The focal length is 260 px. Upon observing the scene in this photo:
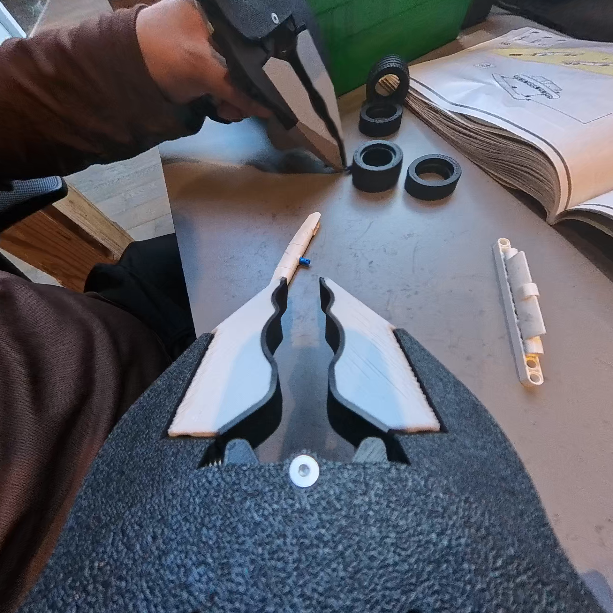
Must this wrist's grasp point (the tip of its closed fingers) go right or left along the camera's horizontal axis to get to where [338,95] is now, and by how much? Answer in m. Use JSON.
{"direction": "right", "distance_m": 0.039}

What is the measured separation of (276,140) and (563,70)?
26.2 cm

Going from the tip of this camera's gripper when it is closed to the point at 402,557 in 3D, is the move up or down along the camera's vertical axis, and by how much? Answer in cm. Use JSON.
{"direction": "down", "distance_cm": 5.4}

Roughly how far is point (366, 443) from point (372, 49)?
0.402 m

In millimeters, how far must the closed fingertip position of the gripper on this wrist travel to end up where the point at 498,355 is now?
126

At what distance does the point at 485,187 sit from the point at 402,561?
0.266 meters

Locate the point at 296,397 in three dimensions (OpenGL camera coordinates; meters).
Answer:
(-0.007, -0.058, -0.163)

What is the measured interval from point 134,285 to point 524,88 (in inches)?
18.34

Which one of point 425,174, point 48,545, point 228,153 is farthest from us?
point 228,153

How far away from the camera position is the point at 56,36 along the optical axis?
199 millimetres

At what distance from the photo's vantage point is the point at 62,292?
24.3 centimetres

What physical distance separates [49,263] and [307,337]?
89.3cm

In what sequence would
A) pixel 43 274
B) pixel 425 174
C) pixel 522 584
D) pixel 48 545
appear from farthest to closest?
pixel 43 274 > pixel 425 174 > pixel 48 545 > pixel 522 584

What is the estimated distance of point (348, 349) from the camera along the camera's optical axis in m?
0.088

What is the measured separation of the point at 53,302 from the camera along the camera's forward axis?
21.9 cm

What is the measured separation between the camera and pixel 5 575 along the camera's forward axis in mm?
136

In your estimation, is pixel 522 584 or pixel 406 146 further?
pixel 406 146

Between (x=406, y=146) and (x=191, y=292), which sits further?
(x=406, y=146)

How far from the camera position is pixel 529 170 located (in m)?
0.191

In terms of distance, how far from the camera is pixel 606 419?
0.444 feet

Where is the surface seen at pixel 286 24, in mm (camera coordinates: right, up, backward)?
(-15, 209, -191)

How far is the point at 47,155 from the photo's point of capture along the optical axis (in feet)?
0.828

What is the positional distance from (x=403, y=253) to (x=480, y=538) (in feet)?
0.601

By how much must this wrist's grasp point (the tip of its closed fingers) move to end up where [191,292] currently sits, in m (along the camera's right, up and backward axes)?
(-0.095, -0.002, -0.059)

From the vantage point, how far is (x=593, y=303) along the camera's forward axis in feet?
0.535

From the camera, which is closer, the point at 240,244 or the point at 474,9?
the point at 240,244

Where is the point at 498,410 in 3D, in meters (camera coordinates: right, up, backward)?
(0.108, -0.058, -0.144)
